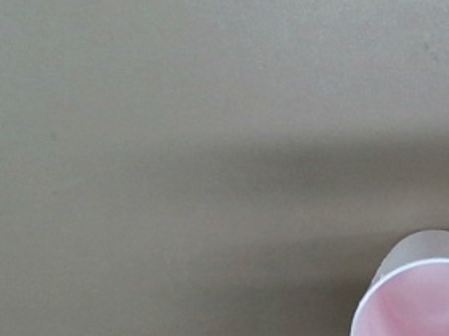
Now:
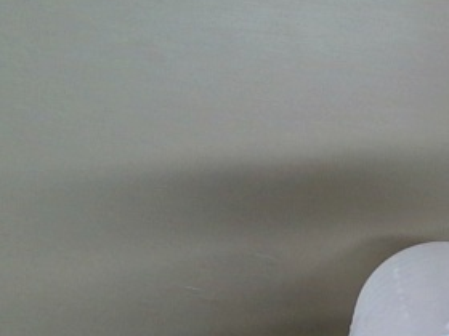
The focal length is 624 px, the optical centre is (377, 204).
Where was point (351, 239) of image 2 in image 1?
out of view
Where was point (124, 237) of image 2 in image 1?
[403, 200]
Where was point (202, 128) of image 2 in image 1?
out of view
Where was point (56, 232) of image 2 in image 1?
[352, 193]
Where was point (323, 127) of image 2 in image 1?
out of view
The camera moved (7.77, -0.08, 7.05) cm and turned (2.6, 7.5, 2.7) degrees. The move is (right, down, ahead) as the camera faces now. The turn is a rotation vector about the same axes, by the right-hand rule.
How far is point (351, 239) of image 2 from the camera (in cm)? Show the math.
Same point in image 1: out of view, so can't triangulate
Depth by eye ~ 27.1 cm
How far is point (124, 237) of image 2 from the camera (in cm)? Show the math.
Same point in image 1: (403, 200)
Lens distortion: small
With the camera's turn undone = (403, 200) rotated by (-2.6, -7.5, -2.7) degrees = (322, 229)
Parallax in x = 322 - 124 = 198 px
Pixels from centre = 322 - 377 = -55 px
Depth = (focal length * move right - pixels from centre * move ahead) / parallax = (624 * 7.77 - (-55) * 7.05) / 198 = (4848.48 - (-387.75)) / 198 = 5236.23 / 198 = 26.4 cm
